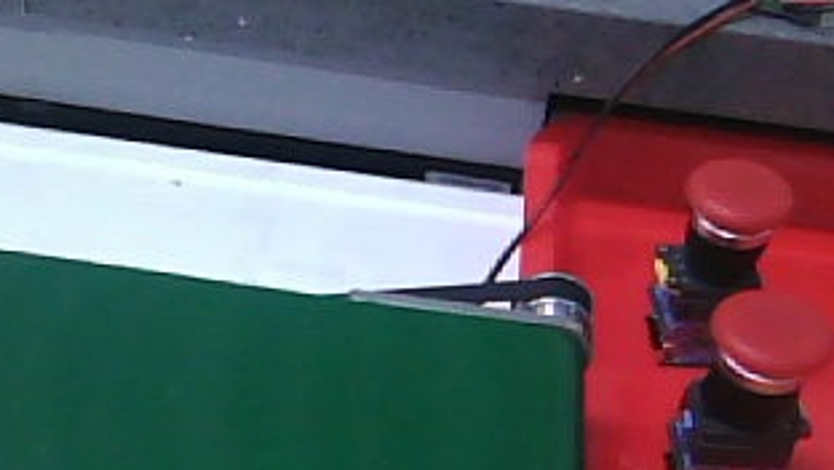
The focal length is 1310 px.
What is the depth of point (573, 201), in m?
0.576
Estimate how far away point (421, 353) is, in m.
0.406
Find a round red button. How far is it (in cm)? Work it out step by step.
Pixel: (773, 337)
Endpoints: (732, 297), (809, 375)
Size in the image = √((809 - 732)² + (375 - 297)²) = 110 px
Physical size ≈ 3.6 cm
Distance = focal length × physical size / size in the image = 1310 × 3.6 / 110 = 42.9 cm
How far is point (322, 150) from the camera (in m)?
0.591
